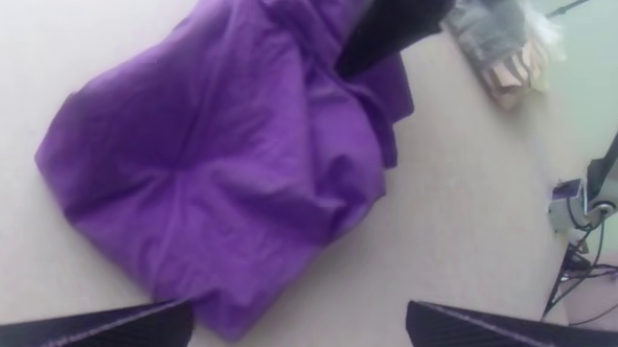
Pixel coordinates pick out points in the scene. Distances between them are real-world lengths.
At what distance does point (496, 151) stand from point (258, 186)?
36.3 cm

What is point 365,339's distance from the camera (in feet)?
0.892

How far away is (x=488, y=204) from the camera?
0.401 metres

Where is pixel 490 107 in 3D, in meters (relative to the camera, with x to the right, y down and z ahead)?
(0.256, -0.100, 0.460)

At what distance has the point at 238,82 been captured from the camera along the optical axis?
0.221m

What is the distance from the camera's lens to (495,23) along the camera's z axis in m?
0.431

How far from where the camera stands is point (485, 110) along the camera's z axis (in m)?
0.450

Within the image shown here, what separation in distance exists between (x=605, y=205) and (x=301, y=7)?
528mm

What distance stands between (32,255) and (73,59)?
0.459 feet

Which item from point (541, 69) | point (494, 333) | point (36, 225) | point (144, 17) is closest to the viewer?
point (494, 333)

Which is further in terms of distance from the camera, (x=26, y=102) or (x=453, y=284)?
(x=453, y=284)

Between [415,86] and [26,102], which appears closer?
[26,102]

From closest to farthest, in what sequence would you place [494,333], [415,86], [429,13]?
1. [494,333]
2. [429,13]
3. [415,86]

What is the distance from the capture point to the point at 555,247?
0.491 m

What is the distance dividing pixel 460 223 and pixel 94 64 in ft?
1.225

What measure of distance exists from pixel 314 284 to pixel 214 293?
0.086 m

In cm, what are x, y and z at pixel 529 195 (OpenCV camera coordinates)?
(33.0, 2.4, 46.7)

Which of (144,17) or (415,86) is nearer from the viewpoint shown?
(144,17)

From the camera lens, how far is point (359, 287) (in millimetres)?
281

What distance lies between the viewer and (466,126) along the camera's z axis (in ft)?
1.354

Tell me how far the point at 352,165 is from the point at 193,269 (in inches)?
4.64

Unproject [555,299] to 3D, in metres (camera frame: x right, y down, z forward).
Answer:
(0.403, 0.189, 0.458)

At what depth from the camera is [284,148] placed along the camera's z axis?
0.219 m
